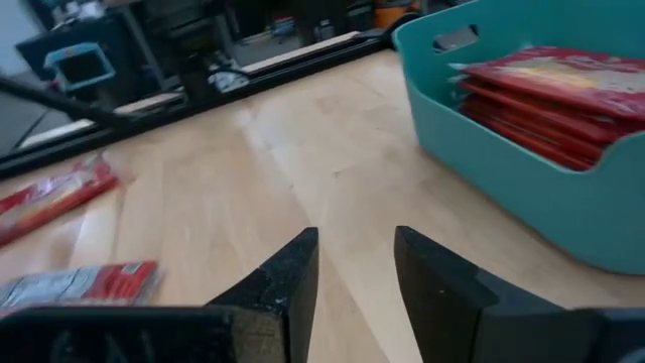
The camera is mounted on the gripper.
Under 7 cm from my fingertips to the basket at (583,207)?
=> no
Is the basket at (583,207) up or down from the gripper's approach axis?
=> down
